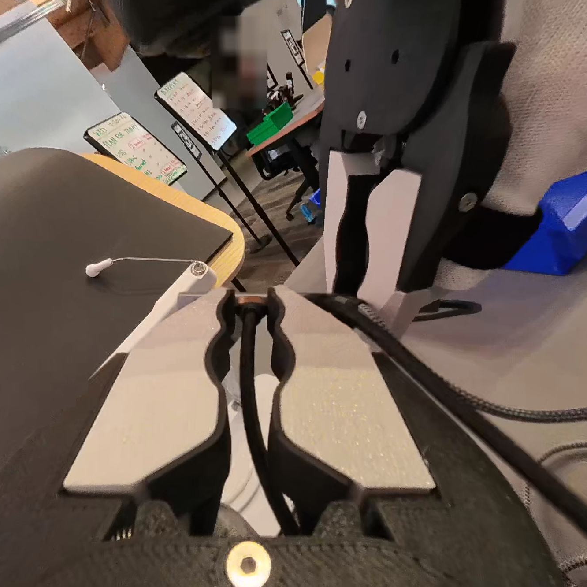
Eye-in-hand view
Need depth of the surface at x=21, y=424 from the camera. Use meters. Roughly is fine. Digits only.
0.20
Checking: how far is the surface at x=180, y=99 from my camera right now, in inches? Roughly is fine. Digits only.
59
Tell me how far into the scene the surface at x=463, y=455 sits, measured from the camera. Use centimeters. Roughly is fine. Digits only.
7
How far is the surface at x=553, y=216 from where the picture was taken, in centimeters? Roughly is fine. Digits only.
27
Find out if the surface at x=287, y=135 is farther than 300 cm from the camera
No.
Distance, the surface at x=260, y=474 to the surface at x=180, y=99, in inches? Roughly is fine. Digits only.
67
